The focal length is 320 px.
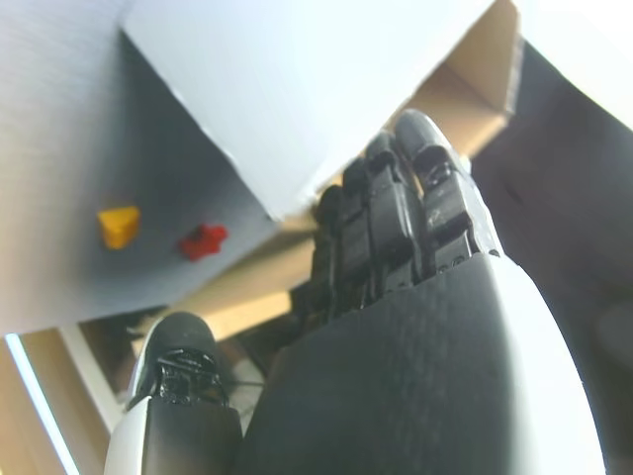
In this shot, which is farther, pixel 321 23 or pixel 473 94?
pixel 473 94

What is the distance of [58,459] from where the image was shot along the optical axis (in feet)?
1.512

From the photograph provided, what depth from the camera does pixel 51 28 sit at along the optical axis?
0.172m

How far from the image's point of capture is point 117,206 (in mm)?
300

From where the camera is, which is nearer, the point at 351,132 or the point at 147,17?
the point at 351,132

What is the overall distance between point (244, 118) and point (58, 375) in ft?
2.079

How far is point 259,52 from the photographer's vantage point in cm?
14.8

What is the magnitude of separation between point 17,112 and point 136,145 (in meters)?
0.079

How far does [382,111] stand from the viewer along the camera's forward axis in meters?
0.125

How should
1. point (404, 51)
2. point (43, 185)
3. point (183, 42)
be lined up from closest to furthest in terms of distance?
point (404, 51) < point (183, 42) < point (43, 185)

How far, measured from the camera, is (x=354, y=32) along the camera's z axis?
130 millimetres

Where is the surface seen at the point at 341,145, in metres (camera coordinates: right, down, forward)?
(0.001, -0.043, 0.132)

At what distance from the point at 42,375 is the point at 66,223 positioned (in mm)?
418

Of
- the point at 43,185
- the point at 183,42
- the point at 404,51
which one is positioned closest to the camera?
the point at 404,51

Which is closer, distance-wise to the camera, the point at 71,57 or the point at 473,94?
the point at 71,57

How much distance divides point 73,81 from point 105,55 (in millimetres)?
26

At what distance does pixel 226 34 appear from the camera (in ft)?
0.514

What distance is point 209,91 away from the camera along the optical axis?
16.2 cm

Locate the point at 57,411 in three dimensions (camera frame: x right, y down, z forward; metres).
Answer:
(-0.442, 0.250, 0.502)

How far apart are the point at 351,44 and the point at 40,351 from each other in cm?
70.7

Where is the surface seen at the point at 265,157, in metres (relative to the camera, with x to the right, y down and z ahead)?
(-0.033, -0.043, 0.148)

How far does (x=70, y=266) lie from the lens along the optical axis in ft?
1.053
